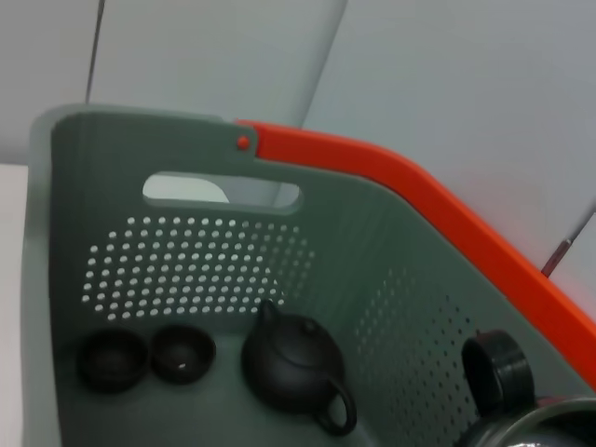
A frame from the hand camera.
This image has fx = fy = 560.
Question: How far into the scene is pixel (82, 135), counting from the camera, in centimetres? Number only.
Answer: 29.7

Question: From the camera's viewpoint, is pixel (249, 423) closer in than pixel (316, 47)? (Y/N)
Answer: Y.

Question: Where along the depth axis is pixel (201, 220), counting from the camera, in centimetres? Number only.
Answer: 38.3

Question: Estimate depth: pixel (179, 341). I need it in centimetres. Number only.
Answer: 42.1

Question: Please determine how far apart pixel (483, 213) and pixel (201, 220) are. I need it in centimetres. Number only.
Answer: 19.5

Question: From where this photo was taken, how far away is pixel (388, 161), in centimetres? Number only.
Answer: 40.4

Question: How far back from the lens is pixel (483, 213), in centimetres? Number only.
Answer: 39.5

